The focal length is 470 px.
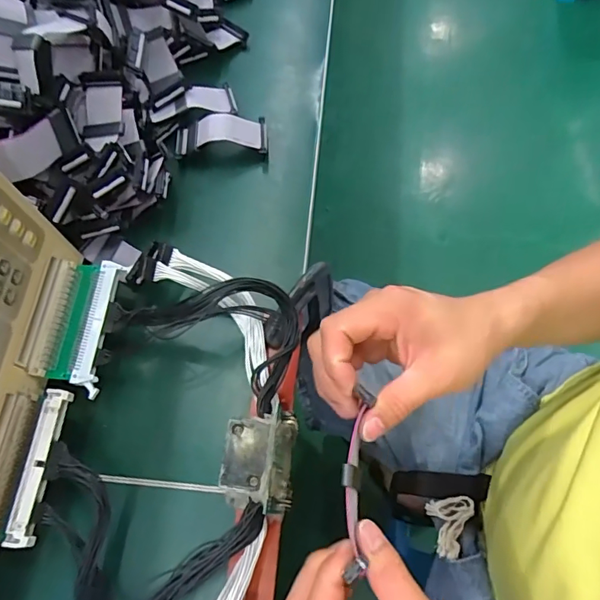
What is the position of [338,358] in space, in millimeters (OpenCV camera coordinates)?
(23, 35, 282)

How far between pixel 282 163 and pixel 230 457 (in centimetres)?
30.0

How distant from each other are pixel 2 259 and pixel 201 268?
133 mm

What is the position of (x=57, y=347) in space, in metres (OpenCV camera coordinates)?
(-0.185, 0.036, 0.360)

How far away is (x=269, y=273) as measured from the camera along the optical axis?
0.42 m

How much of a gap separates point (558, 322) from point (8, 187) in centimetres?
39.9

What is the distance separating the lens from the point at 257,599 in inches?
12.17

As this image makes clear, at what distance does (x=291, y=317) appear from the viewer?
354 mm

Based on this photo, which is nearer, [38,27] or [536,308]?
[536,308]

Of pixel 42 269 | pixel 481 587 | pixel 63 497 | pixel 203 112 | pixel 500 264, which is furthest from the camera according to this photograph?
pixel 500 264

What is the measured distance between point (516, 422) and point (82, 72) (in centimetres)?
51.2

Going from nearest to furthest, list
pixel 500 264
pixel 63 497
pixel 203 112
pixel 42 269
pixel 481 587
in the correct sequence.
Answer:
pixel 63 497 < pixel 42 269 < pixel 481 587 < pixel 203 112 < pixel 500 264

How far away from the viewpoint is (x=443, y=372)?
28.7 centimetres

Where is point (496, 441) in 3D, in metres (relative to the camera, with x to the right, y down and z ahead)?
(0.191, 0.138, 0.458)

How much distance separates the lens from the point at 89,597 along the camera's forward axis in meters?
0.30

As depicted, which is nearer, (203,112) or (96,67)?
(96,67)

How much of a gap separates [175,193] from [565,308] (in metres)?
0.35

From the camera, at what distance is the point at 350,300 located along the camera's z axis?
596 mm

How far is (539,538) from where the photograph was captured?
306mm

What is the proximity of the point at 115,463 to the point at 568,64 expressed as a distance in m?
1.84

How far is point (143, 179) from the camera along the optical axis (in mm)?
416

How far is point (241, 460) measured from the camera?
0.28 metres
